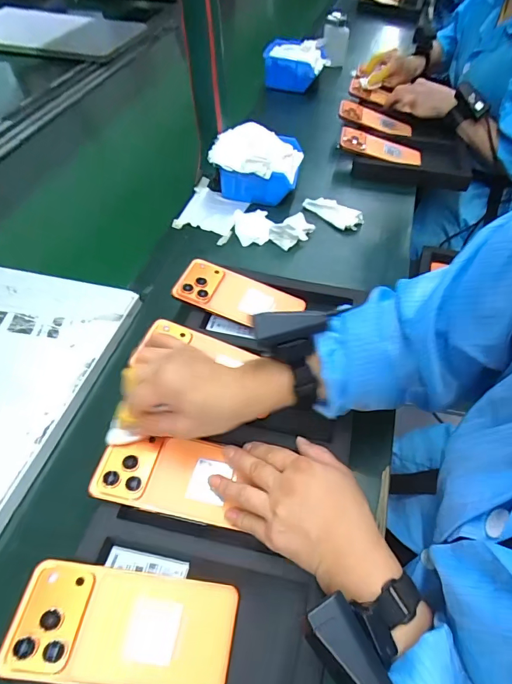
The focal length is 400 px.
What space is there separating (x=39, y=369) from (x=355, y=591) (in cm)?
40.6

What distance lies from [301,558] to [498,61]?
3.129ft

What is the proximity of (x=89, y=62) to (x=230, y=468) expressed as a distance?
1.130 meters

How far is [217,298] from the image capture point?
517 millimetres

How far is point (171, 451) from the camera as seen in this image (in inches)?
15.31

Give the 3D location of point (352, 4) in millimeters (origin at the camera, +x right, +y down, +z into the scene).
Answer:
(338, -1145, 1429)

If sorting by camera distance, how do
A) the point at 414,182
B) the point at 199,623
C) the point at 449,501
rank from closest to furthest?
1. the point at 449,501
2. the point at 199,623
3. the point at 414,182

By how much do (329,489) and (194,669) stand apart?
169mm

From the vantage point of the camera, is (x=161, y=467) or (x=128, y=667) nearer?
(x=128, y=667)

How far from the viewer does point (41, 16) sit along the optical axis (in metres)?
1.243

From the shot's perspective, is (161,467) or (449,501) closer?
(449,501)

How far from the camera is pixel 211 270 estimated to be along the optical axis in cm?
54.6

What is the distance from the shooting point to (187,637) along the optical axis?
301 millimetres

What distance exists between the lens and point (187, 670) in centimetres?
28.7

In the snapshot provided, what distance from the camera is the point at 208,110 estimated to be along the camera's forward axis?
0.703 metres

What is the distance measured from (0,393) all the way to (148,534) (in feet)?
0.792

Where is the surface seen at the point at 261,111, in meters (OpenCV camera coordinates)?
(0.022, -0.606, 1.110)

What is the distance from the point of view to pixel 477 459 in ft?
0.865

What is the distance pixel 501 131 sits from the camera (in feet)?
2.528

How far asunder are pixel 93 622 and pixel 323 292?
1.422ft

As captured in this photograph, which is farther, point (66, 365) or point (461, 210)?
point (461, 210)

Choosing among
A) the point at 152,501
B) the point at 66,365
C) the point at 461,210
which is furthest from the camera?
the point at 461,210

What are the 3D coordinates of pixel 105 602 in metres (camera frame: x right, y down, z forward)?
(-0.117, 0.206, 0.309)
